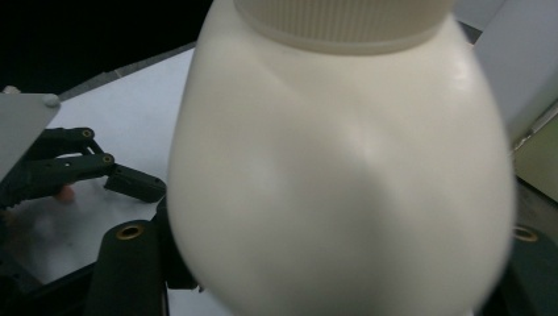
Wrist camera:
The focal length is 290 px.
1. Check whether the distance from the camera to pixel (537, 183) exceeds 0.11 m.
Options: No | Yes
Yes
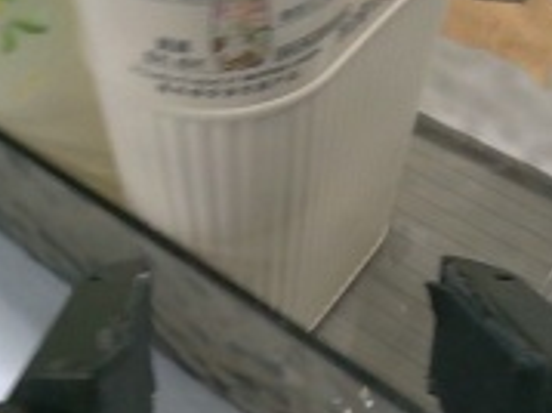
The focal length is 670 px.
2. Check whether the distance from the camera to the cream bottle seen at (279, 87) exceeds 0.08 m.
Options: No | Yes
Yes
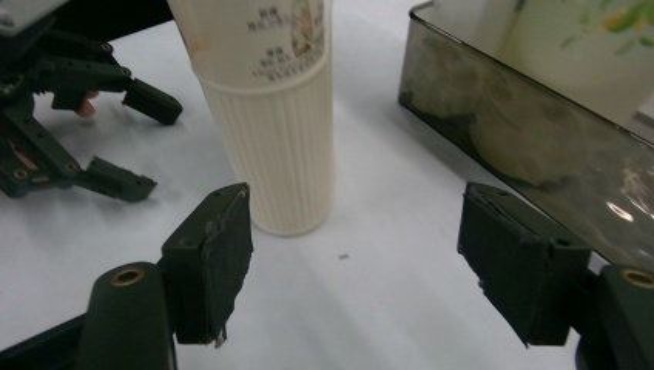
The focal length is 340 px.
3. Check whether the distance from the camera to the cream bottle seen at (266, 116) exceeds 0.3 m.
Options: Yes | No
No
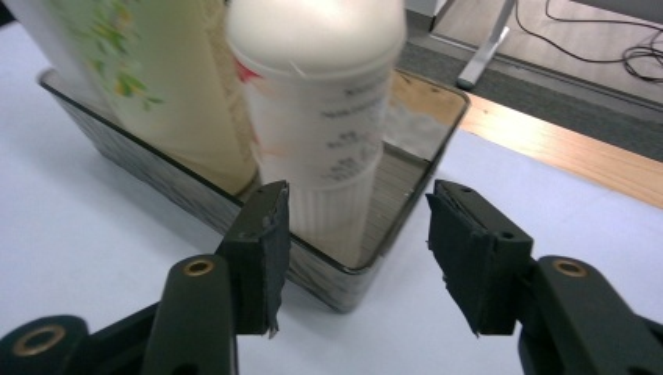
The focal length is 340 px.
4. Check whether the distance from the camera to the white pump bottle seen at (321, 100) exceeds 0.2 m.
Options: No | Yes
No
